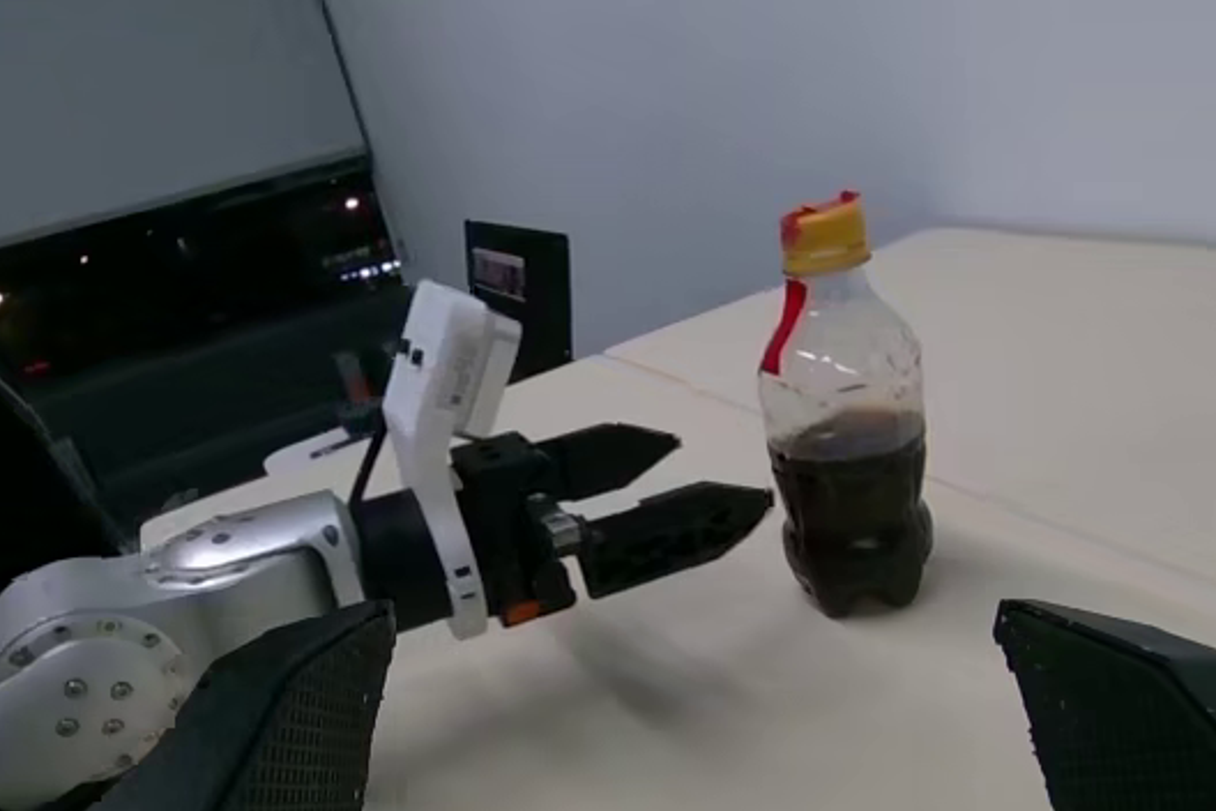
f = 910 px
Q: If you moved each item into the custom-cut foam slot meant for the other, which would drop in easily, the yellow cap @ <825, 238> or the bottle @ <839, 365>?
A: the yellow cap
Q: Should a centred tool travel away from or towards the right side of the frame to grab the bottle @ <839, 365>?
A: towards
